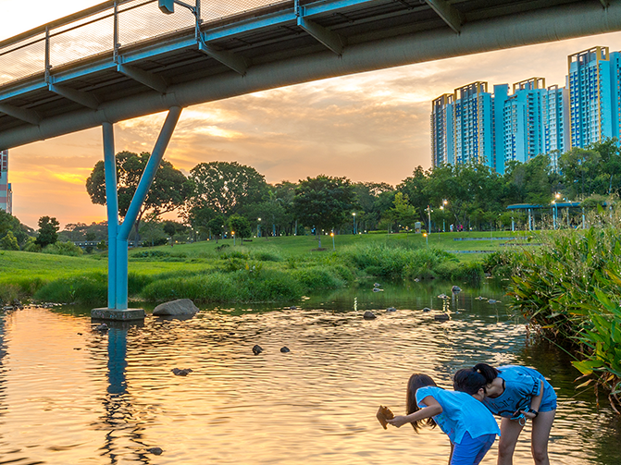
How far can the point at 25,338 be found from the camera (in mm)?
20223

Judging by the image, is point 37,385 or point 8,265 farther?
point 8,265

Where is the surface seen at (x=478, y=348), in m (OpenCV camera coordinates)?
(3.77, 2.70, 18.88)

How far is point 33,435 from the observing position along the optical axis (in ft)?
33.1

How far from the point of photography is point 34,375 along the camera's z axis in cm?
1464

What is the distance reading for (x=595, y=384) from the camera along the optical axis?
1352 cm

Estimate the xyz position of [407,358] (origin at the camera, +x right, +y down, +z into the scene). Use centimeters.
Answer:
(200, 274, 1739)

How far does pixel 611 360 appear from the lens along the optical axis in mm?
11623

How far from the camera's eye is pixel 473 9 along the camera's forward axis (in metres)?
17.0

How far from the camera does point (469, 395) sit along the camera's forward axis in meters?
7.60

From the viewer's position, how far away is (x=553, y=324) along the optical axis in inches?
726

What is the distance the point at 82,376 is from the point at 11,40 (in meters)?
11.9

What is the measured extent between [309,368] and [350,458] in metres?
6.78

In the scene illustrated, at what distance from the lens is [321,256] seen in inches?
2240

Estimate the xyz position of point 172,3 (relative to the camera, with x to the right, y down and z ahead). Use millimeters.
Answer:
(-3486, -5741, 18492)

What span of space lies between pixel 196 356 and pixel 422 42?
887 centimetres

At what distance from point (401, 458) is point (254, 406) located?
3.45 m

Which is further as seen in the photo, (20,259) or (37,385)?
(20,259)

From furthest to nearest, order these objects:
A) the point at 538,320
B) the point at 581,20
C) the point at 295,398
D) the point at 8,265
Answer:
the point at 8,265 > the point at 538,320 > the point at 581,20 > the point at 295,398

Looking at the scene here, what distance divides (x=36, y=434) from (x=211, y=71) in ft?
42.9

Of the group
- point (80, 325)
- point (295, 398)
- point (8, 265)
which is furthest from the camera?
point (8, 265)

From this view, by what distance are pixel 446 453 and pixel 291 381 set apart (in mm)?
5206

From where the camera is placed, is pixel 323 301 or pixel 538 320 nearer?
pixel 538 320
